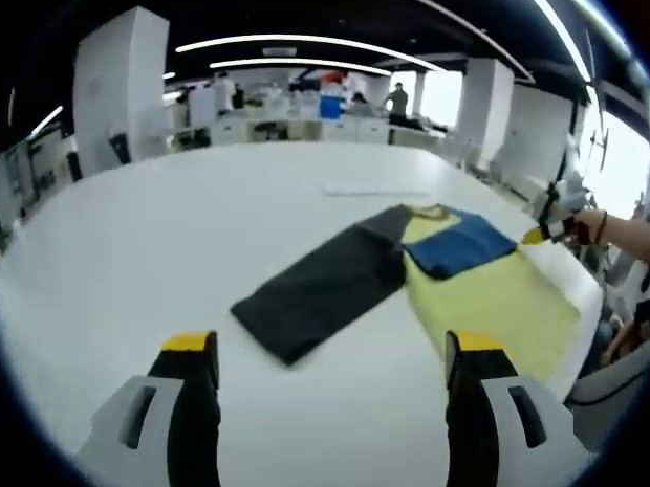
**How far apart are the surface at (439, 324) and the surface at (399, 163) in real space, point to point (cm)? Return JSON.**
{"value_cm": 70.6}

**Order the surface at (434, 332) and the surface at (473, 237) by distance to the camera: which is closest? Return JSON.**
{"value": "surface at (434, 332)"}

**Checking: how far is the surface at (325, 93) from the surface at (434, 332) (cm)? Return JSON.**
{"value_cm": 666.8}

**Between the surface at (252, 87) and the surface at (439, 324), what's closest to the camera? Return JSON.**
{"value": "surface at (439, 324)"}

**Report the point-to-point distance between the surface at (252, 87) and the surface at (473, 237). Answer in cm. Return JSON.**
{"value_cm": 700.1}

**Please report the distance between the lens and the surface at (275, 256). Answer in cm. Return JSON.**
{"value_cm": 31.2}

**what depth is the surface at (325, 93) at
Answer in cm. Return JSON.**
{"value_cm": 527.2}

